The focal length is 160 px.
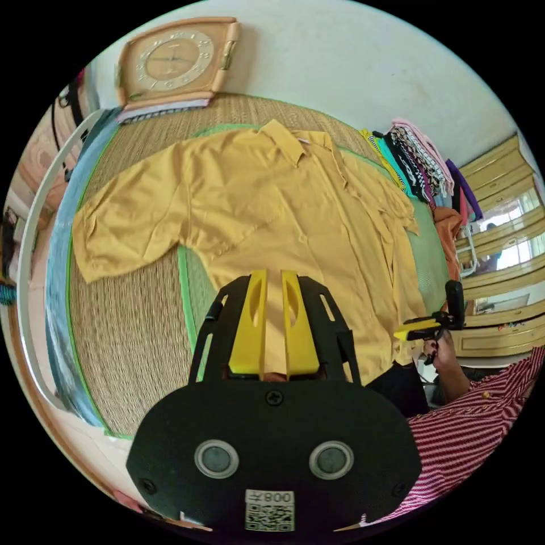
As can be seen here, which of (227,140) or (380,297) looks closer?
(227,140)

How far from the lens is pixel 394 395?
1.025ft

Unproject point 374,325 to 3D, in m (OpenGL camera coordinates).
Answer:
(0.240, -0.115, -0.336)

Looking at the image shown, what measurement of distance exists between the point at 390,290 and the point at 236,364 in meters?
0.470

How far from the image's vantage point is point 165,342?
20.5 centimetres

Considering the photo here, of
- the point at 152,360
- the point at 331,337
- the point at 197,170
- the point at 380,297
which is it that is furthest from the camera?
the point at 380,297

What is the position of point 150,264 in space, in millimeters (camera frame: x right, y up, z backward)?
(-209, 23, -217)

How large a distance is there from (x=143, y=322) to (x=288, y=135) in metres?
0.507

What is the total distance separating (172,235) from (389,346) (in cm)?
54.9

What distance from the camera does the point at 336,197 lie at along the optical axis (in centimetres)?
36.9

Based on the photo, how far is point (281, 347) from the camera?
0.251 meters

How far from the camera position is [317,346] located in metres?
0.070

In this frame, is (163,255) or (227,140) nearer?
(163,255)

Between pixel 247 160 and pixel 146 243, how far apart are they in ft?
0.902

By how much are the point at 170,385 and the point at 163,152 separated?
468mm

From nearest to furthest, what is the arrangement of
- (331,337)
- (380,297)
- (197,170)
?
(331,337) → (197,170) → (380,297)

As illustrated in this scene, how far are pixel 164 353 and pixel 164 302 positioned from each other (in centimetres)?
8.2

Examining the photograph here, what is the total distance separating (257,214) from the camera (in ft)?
0.945

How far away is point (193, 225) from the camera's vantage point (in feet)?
0.795

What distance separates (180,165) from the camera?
0.246m

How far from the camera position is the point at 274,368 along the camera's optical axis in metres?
0.244

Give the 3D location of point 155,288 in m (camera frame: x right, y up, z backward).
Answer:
(-0.194, -0.016, -0.214)

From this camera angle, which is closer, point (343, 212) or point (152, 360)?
point (152, 360)
